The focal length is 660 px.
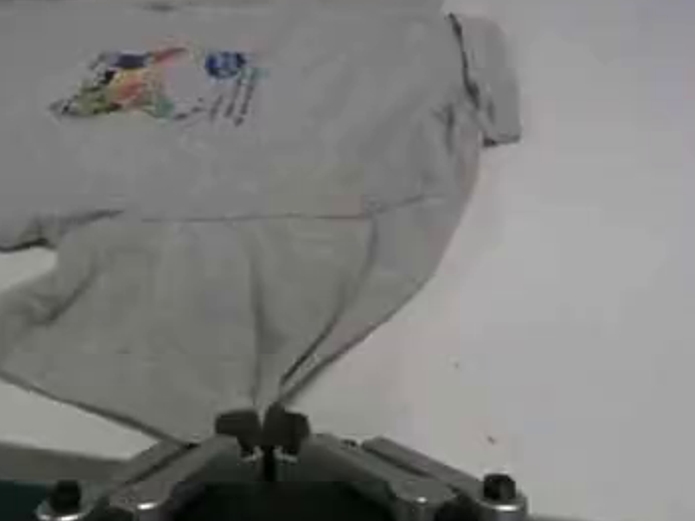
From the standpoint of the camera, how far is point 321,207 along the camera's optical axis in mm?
346

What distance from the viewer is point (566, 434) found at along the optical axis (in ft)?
0.794

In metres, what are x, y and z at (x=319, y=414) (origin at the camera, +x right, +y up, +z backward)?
(-0.011, -0.057, -0.243)

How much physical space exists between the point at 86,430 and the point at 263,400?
0.067 metres

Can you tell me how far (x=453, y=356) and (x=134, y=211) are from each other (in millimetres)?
179

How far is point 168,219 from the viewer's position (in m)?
0.333

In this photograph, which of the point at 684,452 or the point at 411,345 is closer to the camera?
the point at 684,452

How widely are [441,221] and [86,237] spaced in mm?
178

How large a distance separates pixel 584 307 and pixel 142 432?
191 millimetres

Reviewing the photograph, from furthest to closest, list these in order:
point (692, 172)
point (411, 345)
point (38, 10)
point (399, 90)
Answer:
1. point (38, 10)
2. point (399, 90)
3. point (692, 172)
4. point (411, 345)

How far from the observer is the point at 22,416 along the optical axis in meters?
0.234

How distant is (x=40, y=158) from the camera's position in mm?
383

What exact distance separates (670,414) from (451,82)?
287mm

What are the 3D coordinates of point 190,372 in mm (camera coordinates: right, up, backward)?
(-63, -45, -257)

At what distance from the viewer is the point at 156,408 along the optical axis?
24.1cm

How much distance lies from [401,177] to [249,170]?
0.085 metres

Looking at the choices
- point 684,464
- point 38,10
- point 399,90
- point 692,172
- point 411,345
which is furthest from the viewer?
point 38,10

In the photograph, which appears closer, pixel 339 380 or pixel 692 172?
pixel 339 380

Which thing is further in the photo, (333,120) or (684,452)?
(333,120)

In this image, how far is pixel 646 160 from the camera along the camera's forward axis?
0.402 metres

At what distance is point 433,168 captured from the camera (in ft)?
1.254

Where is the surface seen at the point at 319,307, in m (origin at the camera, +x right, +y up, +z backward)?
(-0.013, -0.020, -0.288)

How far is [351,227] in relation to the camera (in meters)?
0.335
